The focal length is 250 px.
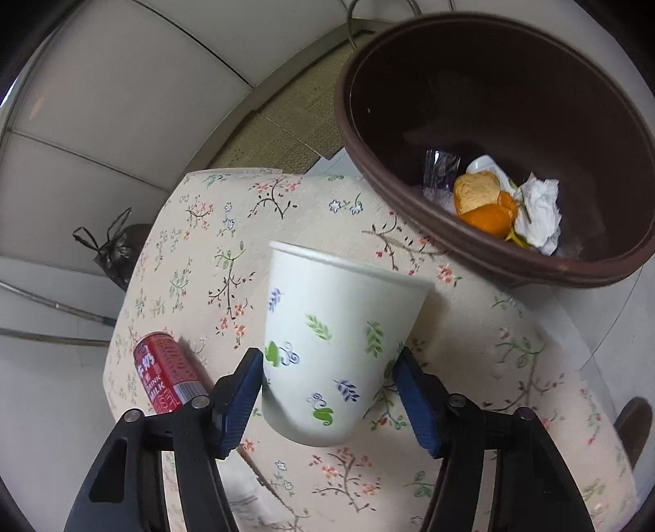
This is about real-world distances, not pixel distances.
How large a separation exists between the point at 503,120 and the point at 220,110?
0.685 m

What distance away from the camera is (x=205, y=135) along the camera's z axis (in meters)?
0.568

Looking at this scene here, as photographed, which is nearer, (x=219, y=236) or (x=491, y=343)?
(x=491, y=343)

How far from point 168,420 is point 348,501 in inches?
5.26

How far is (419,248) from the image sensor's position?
0.428 feet

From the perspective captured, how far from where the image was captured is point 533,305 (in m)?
0.287

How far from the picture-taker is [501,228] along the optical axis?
0.781ft

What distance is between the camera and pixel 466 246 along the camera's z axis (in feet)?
0.320

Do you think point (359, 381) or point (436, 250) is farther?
point (436, 250)

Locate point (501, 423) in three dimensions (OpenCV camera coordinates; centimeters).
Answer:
(5.8, 4.6, 6.1)

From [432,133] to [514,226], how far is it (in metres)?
0.150

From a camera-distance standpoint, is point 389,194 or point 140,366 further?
point 140,366

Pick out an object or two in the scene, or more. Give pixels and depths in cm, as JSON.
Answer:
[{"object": "paper cup", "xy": [331, 343], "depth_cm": 8.0}, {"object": "table", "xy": [204, 228], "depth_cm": 22.0}, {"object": "brown bin", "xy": [409, 196], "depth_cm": 10.3}]

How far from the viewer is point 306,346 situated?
0.271 ft

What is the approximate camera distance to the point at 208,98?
0.478 meters

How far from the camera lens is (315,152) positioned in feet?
1.629

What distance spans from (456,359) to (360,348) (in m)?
0.066

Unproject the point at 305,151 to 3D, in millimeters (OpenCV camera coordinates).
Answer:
(-54, -306, 507)
